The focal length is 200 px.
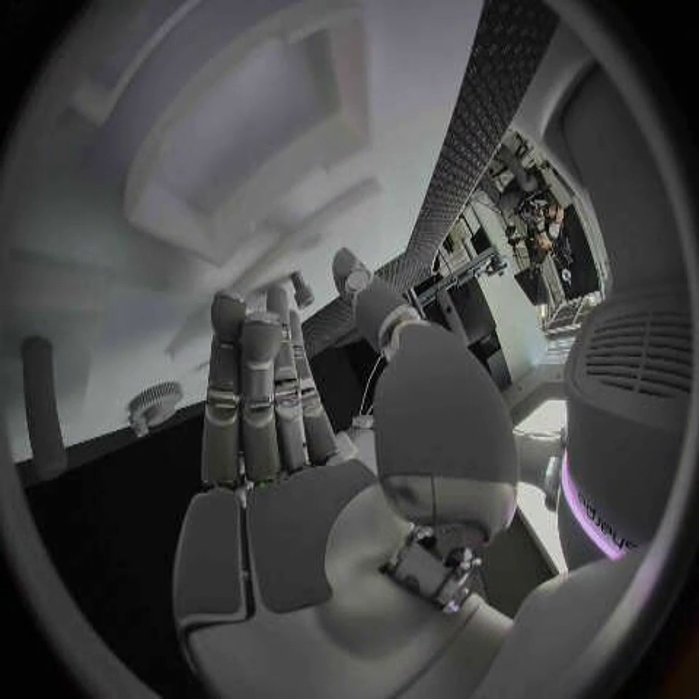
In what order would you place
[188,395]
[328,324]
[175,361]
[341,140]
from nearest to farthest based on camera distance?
[341,140]
[175,361]
[188,395]
[328,324]

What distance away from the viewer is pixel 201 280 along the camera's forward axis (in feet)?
0.277

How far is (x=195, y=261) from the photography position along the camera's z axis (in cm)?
7.2

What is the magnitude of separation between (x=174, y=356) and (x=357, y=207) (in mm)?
164

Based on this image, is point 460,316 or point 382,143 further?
point 460,316

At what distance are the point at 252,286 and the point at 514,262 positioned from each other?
353.2 cm

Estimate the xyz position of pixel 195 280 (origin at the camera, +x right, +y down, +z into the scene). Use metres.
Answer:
(-0.077, -0.028, 0.081)

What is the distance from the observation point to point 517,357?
8.415 ft

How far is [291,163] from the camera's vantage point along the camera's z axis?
6.2cm

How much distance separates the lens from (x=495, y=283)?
8.134 feet

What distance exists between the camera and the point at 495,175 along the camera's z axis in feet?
5.279

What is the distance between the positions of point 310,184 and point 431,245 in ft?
1.015

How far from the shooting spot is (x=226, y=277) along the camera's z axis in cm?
9.7

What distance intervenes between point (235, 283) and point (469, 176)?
23.2 centimetres

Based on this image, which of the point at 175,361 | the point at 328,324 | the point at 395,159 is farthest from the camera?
the point at 328,324

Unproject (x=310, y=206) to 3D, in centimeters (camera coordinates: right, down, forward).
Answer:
(-1.7, -5.9, 9.0)

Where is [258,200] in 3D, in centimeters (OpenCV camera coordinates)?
(-3.6, -5.0, 6.8)

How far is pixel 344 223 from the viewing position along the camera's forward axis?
119 mm

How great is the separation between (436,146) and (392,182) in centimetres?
3.6

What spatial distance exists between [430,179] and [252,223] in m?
0.132

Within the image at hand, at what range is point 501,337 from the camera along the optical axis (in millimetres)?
2652

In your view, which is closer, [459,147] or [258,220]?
[258,220]
